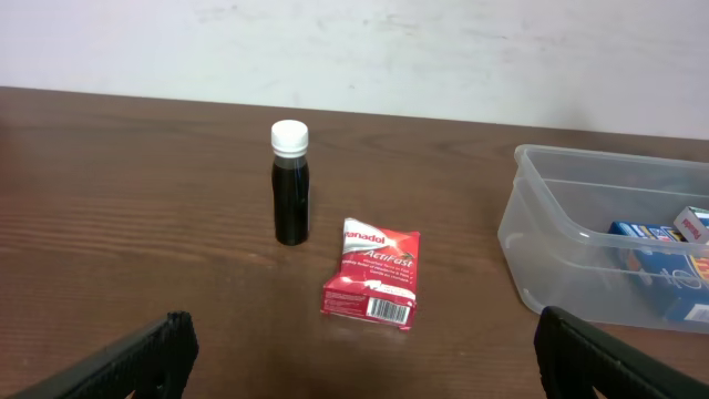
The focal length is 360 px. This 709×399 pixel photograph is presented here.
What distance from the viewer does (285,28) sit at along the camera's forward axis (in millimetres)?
500

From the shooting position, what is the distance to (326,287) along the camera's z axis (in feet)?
0.89

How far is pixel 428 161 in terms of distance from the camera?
489mm

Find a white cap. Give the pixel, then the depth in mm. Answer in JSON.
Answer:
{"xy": [290, 137], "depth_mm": 287}

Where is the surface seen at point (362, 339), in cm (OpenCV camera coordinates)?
(0.5, 10.4, 26.9)

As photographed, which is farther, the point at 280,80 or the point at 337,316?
the point at 280,80

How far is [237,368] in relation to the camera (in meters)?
0.24

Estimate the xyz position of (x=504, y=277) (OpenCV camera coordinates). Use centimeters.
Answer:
(13.8, 7.2, 33.4)

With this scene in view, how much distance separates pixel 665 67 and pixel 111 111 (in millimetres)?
835

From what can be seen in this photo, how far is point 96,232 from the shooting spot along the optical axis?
32.3 cm

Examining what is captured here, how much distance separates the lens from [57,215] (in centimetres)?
33.5

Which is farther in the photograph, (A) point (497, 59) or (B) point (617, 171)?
(A) point (497, 59)

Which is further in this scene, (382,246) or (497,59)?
(497,59)

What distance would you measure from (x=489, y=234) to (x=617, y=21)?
15.70 inches

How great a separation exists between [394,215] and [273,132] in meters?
0.16

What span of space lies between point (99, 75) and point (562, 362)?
65.2cm

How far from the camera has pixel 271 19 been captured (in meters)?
0.49

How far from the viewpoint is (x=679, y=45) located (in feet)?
1.76
